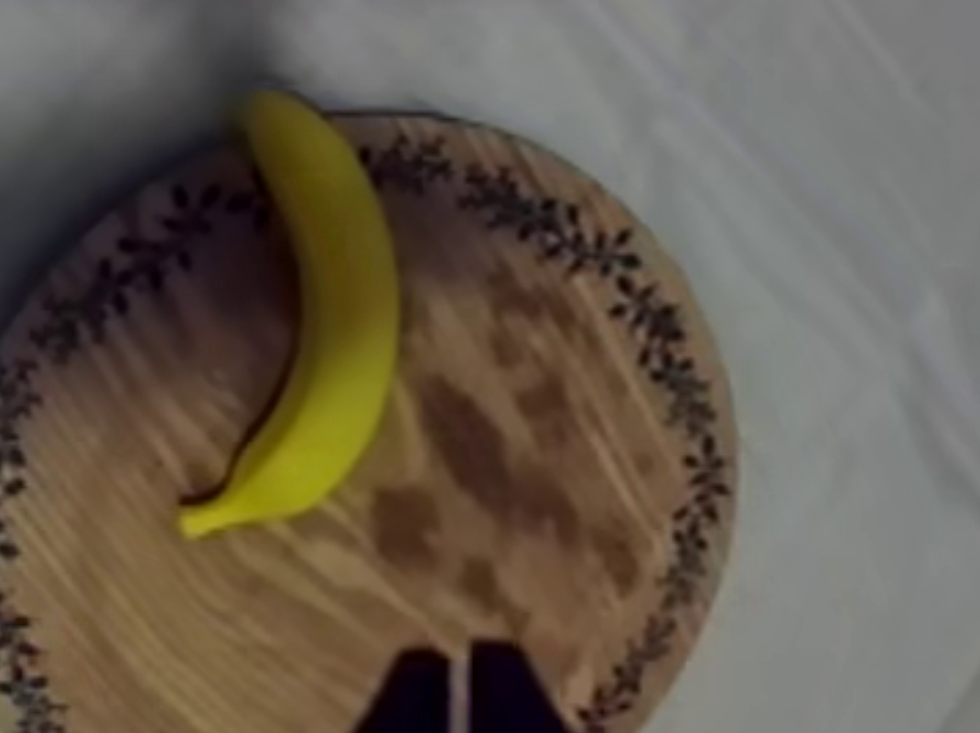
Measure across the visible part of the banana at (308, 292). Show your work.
Actual size ≈ 12.5 cm
Opposite edges: (276, 516), (333, 128)
Apparent size = √((333 - 276)² + (516 - 128)²) = 392 px
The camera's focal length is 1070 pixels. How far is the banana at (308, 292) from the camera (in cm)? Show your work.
Depth = focal length · actual size / apparent size = 1070 · 12.5 / 392 = 34.1 cm
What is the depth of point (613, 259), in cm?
38.1
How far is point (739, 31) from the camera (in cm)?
38.3
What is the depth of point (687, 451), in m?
0.418
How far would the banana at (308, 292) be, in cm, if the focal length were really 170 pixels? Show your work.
Depth = focal length · actual size / apparent size = 170 · 12.5 / 392 = 5.4 cm
